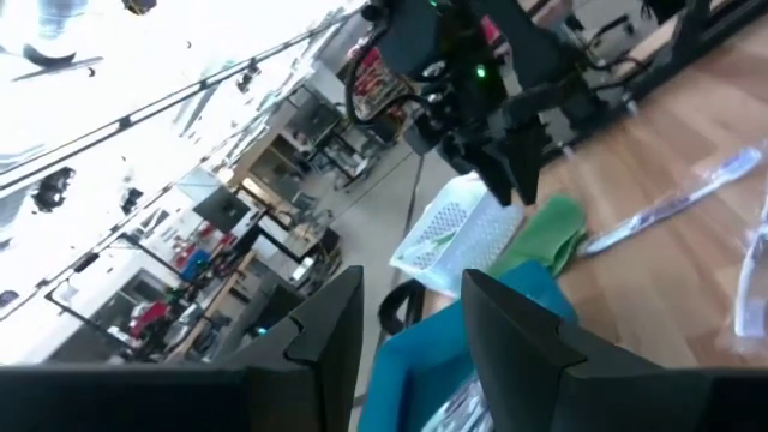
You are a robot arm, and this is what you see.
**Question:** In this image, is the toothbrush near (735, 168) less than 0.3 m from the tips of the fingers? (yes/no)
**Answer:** No.

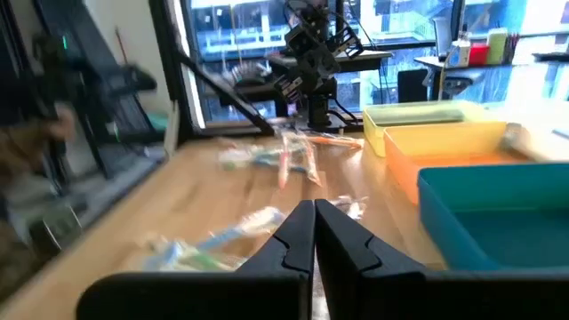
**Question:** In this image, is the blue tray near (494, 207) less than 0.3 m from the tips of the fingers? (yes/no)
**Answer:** No.

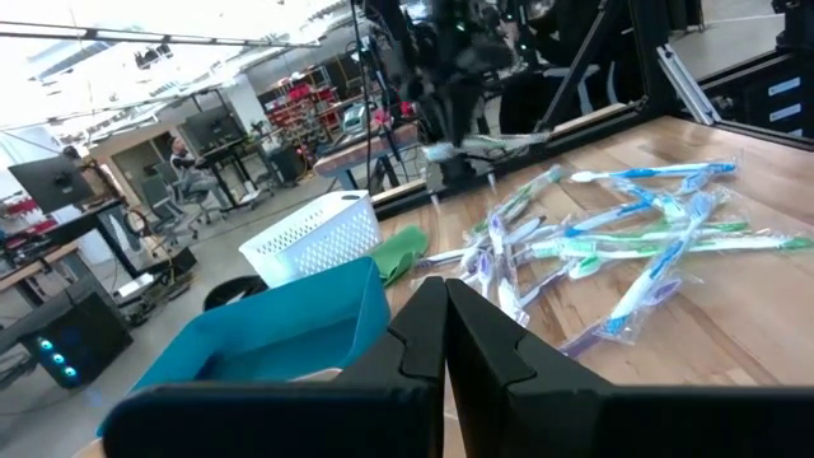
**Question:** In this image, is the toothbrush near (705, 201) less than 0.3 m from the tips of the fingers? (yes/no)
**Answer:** No.

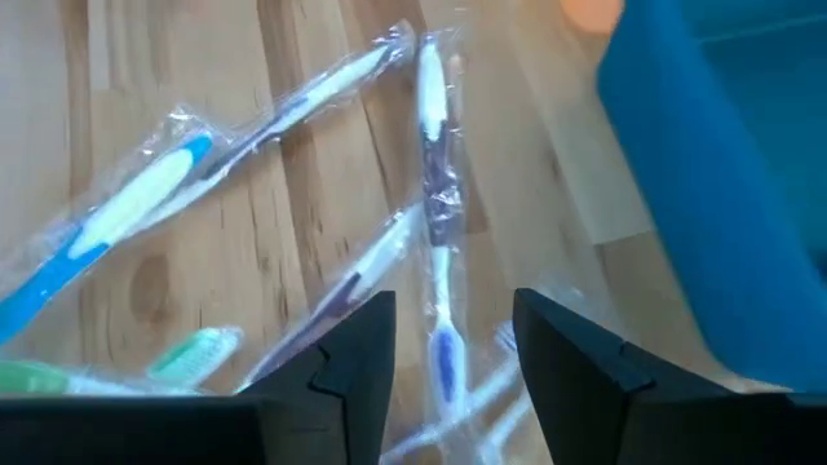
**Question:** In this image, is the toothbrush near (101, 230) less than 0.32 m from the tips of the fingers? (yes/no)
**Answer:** Yes.

